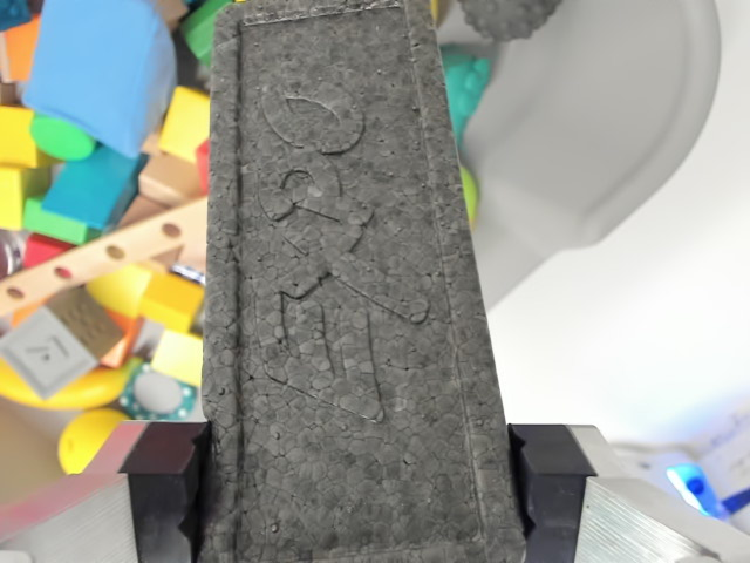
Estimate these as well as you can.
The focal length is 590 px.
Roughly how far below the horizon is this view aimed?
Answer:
72 deg
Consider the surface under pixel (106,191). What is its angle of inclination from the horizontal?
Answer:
43 deg
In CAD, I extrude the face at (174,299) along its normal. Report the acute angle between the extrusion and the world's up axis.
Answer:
40 deg
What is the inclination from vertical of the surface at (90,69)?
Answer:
79 deg
